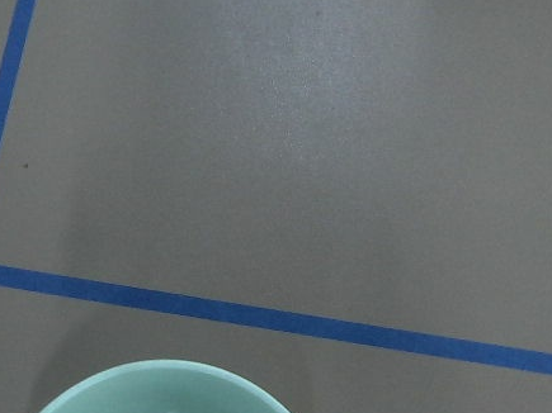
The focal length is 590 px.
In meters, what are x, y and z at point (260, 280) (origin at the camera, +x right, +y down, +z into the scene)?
(-0.008, 0.037, 0.288)

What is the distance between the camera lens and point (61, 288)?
278mm

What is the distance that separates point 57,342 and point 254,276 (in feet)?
0.329

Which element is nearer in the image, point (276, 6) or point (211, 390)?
point (211, 390)

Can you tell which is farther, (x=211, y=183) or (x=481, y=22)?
(x=481, y=22)

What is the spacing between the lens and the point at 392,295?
29.3 cm

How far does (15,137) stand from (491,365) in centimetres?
26.2

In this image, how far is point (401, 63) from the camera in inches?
12.48

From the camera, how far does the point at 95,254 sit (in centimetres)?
28.3

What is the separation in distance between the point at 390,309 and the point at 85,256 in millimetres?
152

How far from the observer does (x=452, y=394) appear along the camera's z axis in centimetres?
28.6

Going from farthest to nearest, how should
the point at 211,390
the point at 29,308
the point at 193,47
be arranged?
the point at 193,47, the point at 29,308, the point at 211,390

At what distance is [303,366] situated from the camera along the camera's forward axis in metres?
0.282

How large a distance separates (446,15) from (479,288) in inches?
5.74

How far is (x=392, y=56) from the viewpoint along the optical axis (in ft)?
1.041

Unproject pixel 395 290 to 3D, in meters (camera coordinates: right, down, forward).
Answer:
(0.059, 0.042, 0.293)

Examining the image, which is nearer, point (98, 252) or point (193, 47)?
point (98, 252)

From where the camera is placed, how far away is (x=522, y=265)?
0.990 ft

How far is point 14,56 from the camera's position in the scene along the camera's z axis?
298 millimetres

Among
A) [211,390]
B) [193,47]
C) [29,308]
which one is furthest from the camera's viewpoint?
[193,47]

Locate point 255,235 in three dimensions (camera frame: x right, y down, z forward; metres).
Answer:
(-0.010, 0.014, 0.292)

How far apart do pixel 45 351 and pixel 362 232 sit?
166mm

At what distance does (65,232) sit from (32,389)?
77 millimetres
